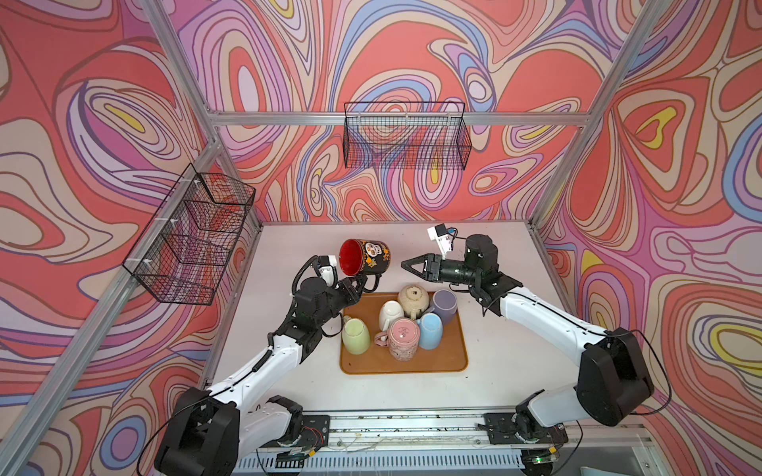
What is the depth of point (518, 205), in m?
1.224
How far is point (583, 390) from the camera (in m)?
0.464
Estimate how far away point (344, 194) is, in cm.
116.8
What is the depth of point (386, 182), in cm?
112.3
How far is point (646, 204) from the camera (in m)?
0.735
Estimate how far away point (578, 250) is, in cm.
100.4
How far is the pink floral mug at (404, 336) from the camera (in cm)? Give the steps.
True size ≈ 11.5 cm
Edge pixels: (389, 351), (418, 322)
Apparent size = √((418 - 389)² + (351 - 322)²) = 41 px
Focal length ≈ 290 px
Distance from the camera = focal length · true size / apparent size = 290 · 11.5 / 41 = 81.3 cm
